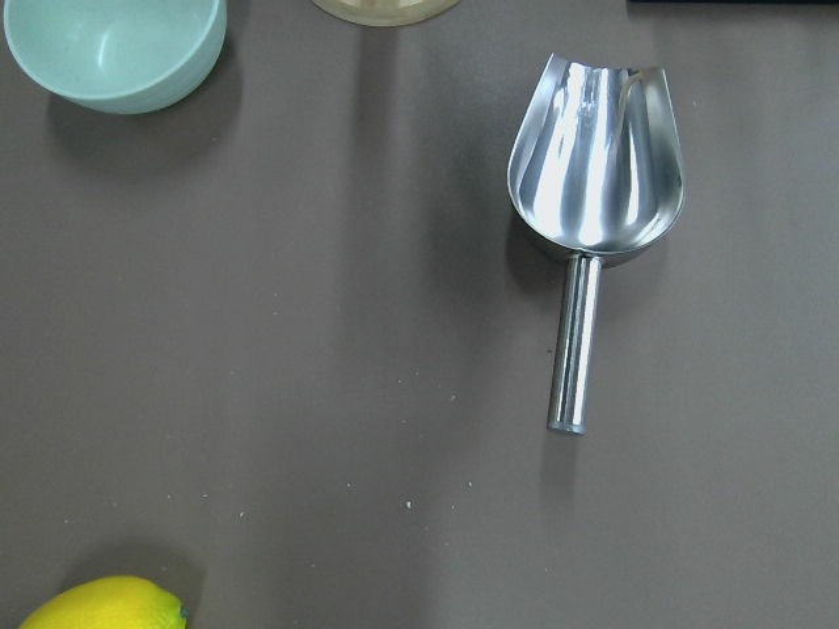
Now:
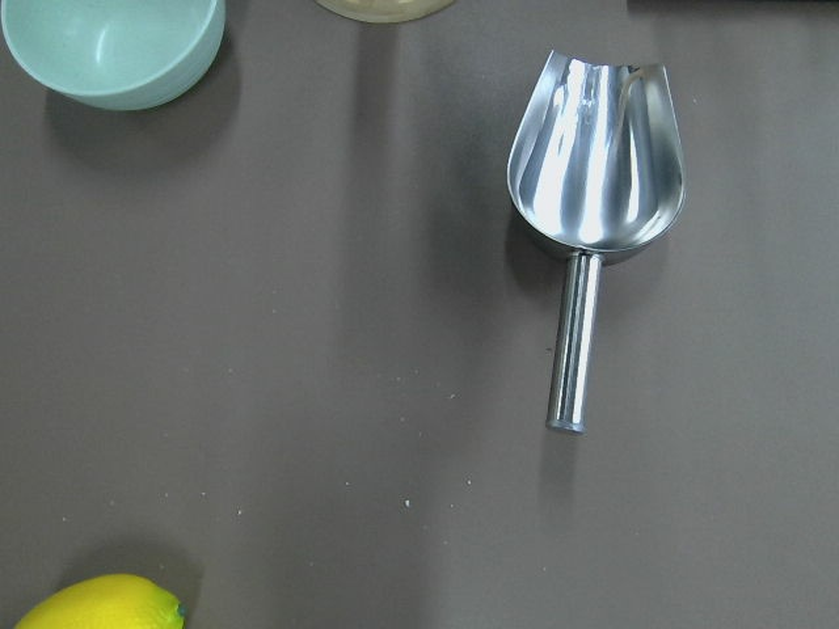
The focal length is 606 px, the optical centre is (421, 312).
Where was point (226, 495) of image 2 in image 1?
[227, 497]
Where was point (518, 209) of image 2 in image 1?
[518, 211]
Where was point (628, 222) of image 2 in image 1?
[628, 224]
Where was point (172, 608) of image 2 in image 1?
[174, 610]
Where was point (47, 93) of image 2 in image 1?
[49, 97]
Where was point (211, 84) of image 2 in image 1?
[212, 87]
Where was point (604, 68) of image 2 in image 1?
[604, 71]
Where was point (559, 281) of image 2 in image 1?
[559, 283]
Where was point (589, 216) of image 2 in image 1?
[589, 219]
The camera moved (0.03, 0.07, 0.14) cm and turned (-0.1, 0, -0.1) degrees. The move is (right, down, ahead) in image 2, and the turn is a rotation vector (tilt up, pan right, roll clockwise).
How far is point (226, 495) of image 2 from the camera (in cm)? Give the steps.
Same point in image 1: (227, 497)
Lens distortion: small
With the camera's turn undone = (227, 497) rotated by (0.1, 0, 0.1) degrees = (227, 496)
Disparity in x = 227 - 226 = 1 px, too small to triangulate
Depth by eye ≈ 35.5 cm
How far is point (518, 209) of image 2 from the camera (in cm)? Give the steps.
Same point in image 1: (518, 211)
Lens distortion: small
With the camera's turn undone = (518, 211) rotated by (0.1, 0, 0.1) degrees = (518, 210)
Disparity in y = 210 - 209 = 1 px, too small to triangulate
Depth by eye ≈ 32.8 cm
